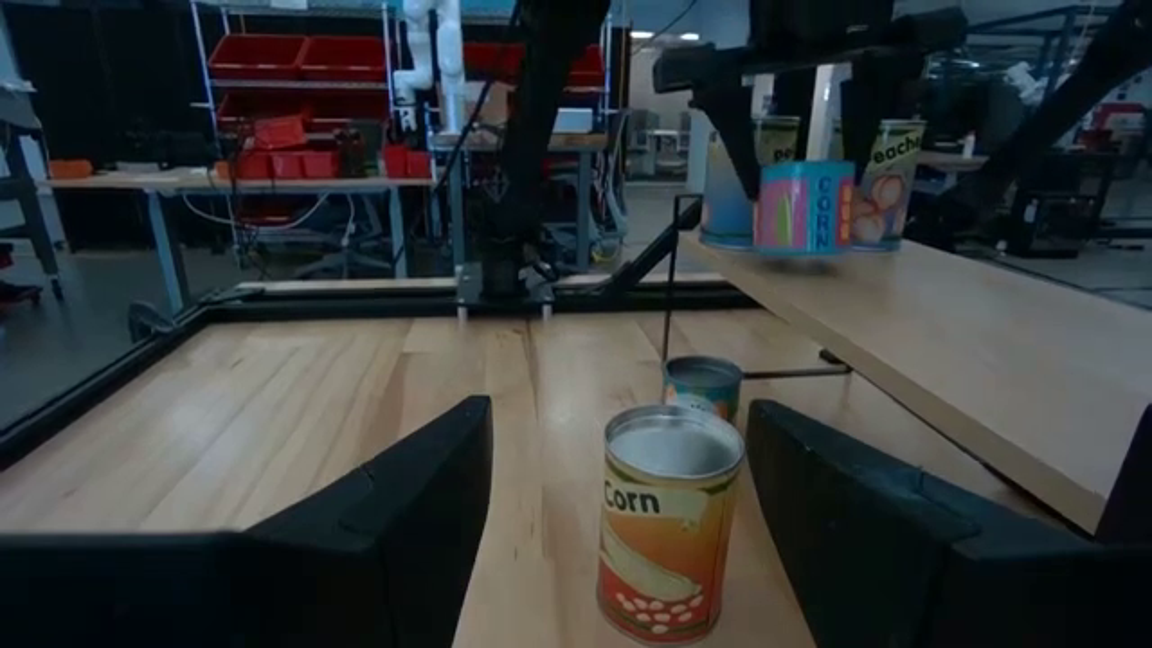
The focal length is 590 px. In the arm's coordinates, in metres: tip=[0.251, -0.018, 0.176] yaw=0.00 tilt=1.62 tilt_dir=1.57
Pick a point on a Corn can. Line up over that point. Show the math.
Corn can: pixel (668, 522)
Spot straight below the gripper: below the image
Gap right in the image ≈ 0.031 m
Gap up in the image ≈ 0.131 m
Image right, in the arm's axes = (cos(yaw), sin(yaw)) = (cos(0.00), sin(0.00)) = (1.000, 0.000)
Image up, in the arm's axes = (-sin(yaw), cos(yaw)) = (0.000, 1.000)
Move = gap right × image right + gap up × image up = 0.031 × (1.000, 0.000) + 0.131 × (0.000, 1.000) = (0.031, 0.131) m
Goal = tip + move = (0.251, -0.018) + (0.031, 0.131) = (0.282, 0.113) m
Distance to move = √(0.031² + 0.131²) = 0.135 m
Lined up before moving (within 0.02 m)? 0.135 ≥ 0.02, so no
